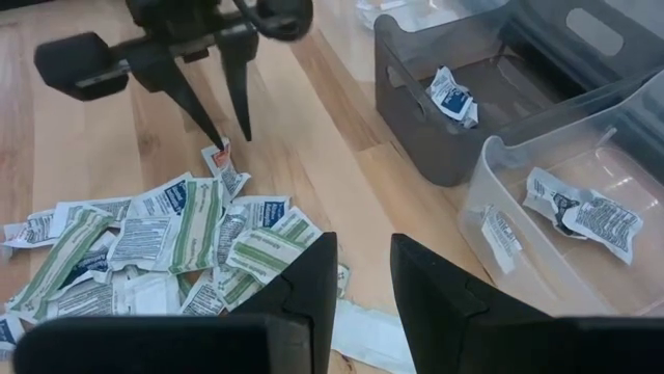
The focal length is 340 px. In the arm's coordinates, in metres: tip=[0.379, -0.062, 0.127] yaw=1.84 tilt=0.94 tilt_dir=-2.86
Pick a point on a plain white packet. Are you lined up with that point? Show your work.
Plain white packet: at (362, 335)
Spot straight below the gripper: (350, 329)
Offset right in the image: about 0.008 m
Offset up in the image: about -0.003 m
Image right, in the arm's axes = (cos(yaw), sin(yaw)) = (cos(1.84), sin(1.84)) = (-0.266, 0.964)
Image up, in the arm's axes = (-sin(yaw), cos(yaw)) = (-0.964, -0.266)
Move = offset right * image right + offset up * image up = 0.008 * (-0.266, 0.964) + (-0.003) * (-0.964, -0.266) = (0.001, 0.009) m
Target = tip + move = (0.379, -0.062) + (0.001, 0.009) = (0.380, -0.053) m
Distance to move = sqrt(0.001^2 + 0.009^2) = 0.009 m
Lined up (within 0.02 m)? 0.009 < 0.02, so yes
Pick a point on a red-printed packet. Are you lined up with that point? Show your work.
Red-printed packet: at (222, 161)
Spot straight below the gripper: (350, 329)
Offset right in the image: about -0.109 m
Offset up in the image: about 0.137 m
Image right, in the arm's axes = (cos(yaw), sin(yaw)) = (cos(1.84), sin(1.84)) = (-0.266, 0.964)
Image up, in the arm's axes = (-sin(yaw), cos(yaw)) = (-0.964, -0.266)
Move = offset right * image right + offset up * image up = -0.109 * (-0.266, 0.964) + 0.137 * (-0.964, -0.266) = (-0.103, -0.142) m
Target = tip + move = (0.379, -0.062) + (-0.103, -0.142) = (0.276, -0.204) m
Distance to move = sqrt((-0.103)^2 + (-0.142)^2) = 0.175 m
Lined up (within 0.02 m)? 0.175 >= 0.02, so no
